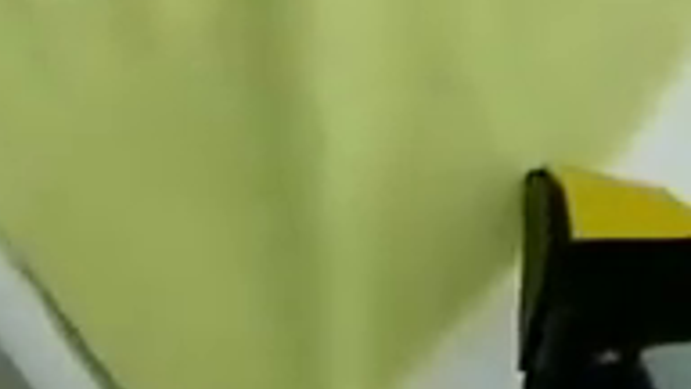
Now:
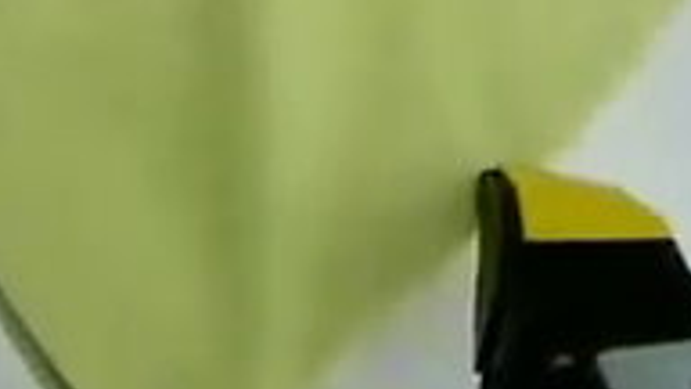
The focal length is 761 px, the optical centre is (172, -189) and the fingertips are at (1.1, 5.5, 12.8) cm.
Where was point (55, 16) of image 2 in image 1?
[105, 71]
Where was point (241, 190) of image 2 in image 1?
[296, 221]
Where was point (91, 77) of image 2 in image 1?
[145, 126]
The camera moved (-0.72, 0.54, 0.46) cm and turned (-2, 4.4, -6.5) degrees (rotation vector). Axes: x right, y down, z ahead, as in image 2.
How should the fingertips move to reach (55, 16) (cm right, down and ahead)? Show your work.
Same point in image 1: (105, 71)
Lens distortion: small
Without the rotation = (105, 71) rotated by (2, -4.4, 6.5) degrees = (19, 32)
Shift in x = 19 - 55 = -36 px
Pixels from centre = 19 - 172 = -153 px
Depth = (focal length × move right - pixels from centre × move ahead) / shift = (761 × (-0.72) - (-153) × 0.46) / (-36) = (-547.92 - (-70.38)) / (-36) = -477.54 / (-36) = 13.3 cm
Right of the camera = (x - centre x) × depth / focal length = (55 - 172) × 13.3 / 761 = -2.0 cm
Down from the camera = (y - centre y) × depth / focal length = (16 - (-189)) × 13.3 / 761 = 3.6 cm
Offset = (right, down, depth) - fingertips = (-2.0, 3.6, 13.3) - (1.1, 5.5, 12.8) = (-3.1, -1.9, 0.5) cm
Between the fingers? no
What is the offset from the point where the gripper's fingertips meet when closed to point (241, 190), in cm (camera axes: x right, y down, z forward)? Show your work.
Same point in image 1: (296, 221)
Lens distortion: noticeable, but triangulation still works here
Without the rotation = (296, 221) rotated by (2, -4.4, 6.5) degrees = (191, 192)
Shift in x = 191 - 241 = -50 px
Pixels from centre = 191 - 172 = 19 px
Depth = (focal length × move right - pixels from centre × move ahead) / shift = (761 × (-0.72) - 19 × 0.46) / (-50) = (-547.92 - 8.74) / (-50) = -556.66 / (-50) = 11.1 cm
Right of the camera ≈ 1.1 cm
Down from the camera ≈ 6.1 cm
Offset = (right, down, depth) - fingertips = (1.1, 6.1, 11.1) - (1.1, 5.5, 12.8) = (0.0, 0.6, -1.7) cm
Between the fingers? yes
